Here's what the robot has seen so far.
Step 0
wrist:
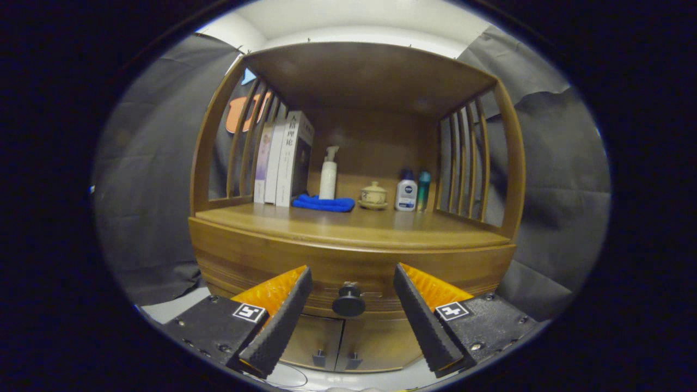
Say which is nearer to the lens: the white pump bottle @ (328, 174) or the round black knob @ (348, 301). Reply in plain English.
Looking at the white pump bottle @ (328, 174) and the round black knob @ (348, 301), the camera sits closer to the round black knob.
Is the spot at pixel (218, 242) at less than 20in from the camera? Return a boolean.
true
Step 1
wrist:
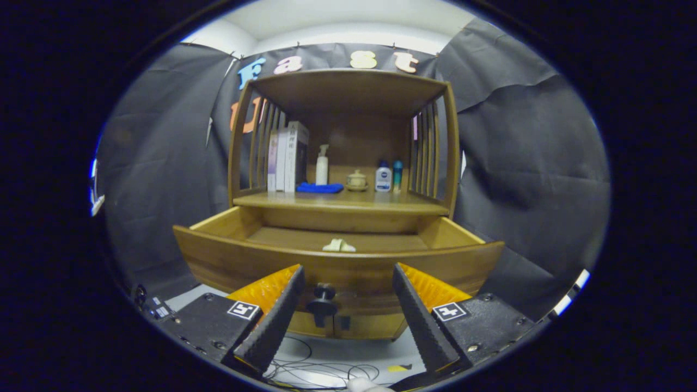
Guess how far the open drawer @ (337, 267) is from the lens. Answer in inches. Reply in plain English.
The distance between the lens and the open drawer @ (337, 267) is 6.1in.
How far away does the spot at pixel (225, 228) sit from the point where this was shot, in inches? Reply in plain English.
The spot at pixel (225, 228) is at a depth of 12.0in.
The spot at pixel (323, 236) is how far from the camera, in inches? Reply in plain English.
Seen from the camera, the spot at pixel (323, 236) lies at a depth of 18.3in.
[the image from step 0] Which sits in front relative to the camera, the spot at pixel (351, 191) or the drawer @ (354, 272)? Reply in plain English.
Between the drawer @ (354, 272) and the spot at pixel (351, 191), the nearer to the camera turns out to be the drawer @ (354, 272).
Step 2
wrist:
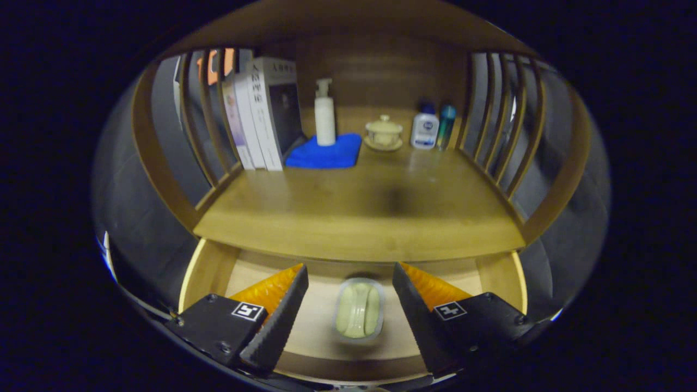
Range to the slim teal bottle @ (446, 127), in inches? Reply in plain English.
The distance from the camera to the slim teal bottle @ (446, 127) comes out to 13.9in.
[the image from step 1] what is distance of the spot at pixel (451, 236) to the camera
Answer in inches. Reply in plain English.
The range from the camera to the spot at pixel (451, 236) is 12.2in.
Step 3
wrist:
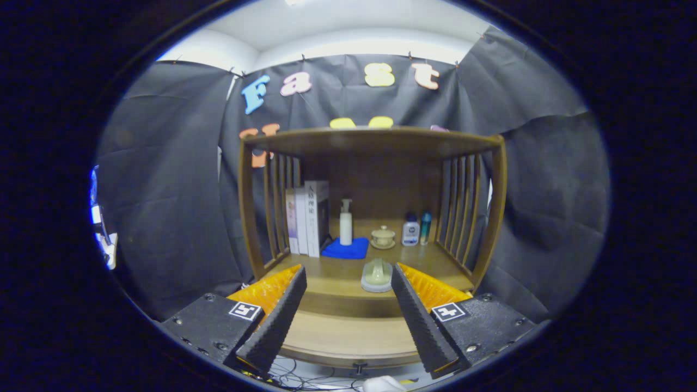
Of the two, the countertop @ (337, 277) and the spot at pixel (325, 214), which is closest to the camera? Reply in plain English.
Of the spot at pixel (325, 214) and the countertop @ (337, 277), the one nearer the lens is the countertop @ (337, 277).
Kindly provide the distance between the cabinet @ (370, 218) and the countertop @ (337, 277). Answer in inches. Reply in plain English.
The distance separating the cabinet @ (370, 218) and the countertop @ (337, 277) is roughly 11.7in.
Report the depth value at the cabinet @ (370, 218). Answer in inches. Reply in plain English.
From the viewpoint of this photo, the cabinet @ (370, 218) is 25.2in away.
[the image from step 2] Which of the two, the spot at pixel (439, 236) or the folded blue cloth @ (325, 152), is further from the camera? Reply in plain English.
Of the two, the spot at pixel (439, 236) and the folded blue cloth @ (325, 152), the farther is the folded blue cloth @ (325, 152).
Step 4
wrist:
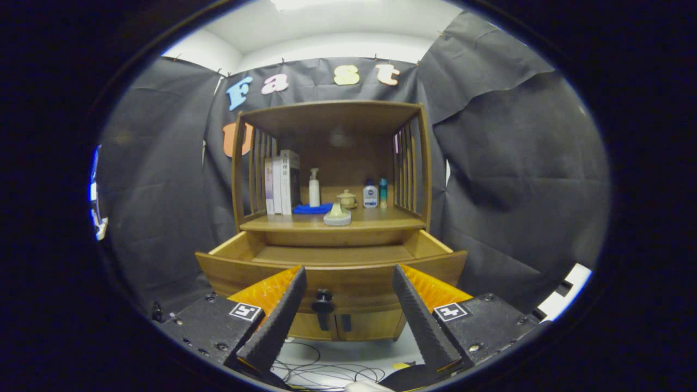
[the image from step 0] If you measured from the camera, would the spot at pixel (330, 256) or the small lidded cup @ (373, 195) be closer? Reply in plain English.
Of the spot at pixel (330, 256) and the small lidded cup @ (373, 195), the one in front from the camera's view is the spot at pixel (330, 256).
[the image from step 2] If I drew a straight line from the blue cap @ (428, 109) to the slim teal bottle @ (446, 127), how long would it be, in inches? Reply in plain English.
The actual distance between the blue cap @ (428, 109) and the slim teal bottle @ (446, 127) is close to 2.9in.
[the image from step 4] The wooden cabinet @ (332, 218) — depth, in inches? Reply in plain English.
The z-distance from the camera to the wooden cabinet @ (332, 218) is 18.2in.
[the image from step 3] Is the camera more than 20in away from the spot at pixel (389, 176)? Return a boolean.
true
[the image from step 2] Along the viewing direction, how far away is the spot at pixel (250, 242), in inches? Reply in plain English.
Along the camera's viewing axis, the spot at pixel (250, 242) is 7.4in out.
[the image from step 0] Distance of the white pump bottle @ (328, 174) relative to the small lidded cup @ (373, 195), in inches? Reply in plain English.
The small lidded cup @ (373, 195) and the white pump bottle @ (328, 174) are 5.7in apart.
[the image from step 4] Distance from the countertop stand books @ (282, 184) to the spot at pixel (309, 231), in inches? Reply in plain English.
The Euclidean distance from the spot at pixel (309, 231) to the countertop stand books @ (282, 184) measures 10.6in.
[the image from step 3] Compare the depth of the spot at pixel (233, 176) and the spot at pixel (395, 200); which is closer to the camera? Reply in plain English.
In the depth comparison of the spot at pixel (233, 176) and the spot at pixel (395, 200), the closer one is the spot at pixel (395, 200).
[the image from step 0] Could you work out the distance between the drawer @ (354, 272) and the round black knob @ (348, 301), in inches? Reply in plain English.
The direct distance between the drawer @ (354, 272) and the round black knob @ (348, 301) works out to 2.1in.
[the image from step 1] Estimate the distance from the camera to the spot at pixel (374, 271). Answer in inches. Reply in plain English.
The spot at pixel (374, 271) sits 6.2in from the camera.
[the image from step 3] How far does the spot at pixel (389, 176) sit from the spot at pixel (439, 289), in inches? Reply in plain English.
In the real scene, the spot at pixel (439, 289) and the spot at pixel (389, 176) are separated by 21.4in, point to point.
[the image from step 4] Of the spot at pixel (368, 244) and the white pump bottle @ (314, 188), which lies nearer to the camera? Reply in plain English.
Of the white pump bottle @ (314, 188) and the spot at pixel (368, 244), the one nearer the lens is the spot at pixel (368, 244).
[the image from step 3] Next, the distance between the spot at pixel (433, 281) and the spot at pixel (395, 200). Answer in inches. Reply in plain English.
A straight line from the spot at pixel (433, 281) to the spot at pixel (395, 200) would be 20.7in long.
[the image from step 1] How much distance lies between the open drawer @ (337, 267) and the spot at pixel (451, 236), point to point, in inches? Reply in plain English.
The distance separating the open drawer @ (337, 267) and the spot at pixel (451, 236) is roughly 10.4in.
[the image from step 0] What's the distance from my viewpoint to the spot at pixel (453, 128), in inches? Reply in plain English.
From where the picture was taken, the spot at pixel (453, 128) is about 16.3in away.
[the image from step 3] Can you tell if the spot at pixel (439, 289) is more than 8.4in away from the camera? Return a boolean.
false
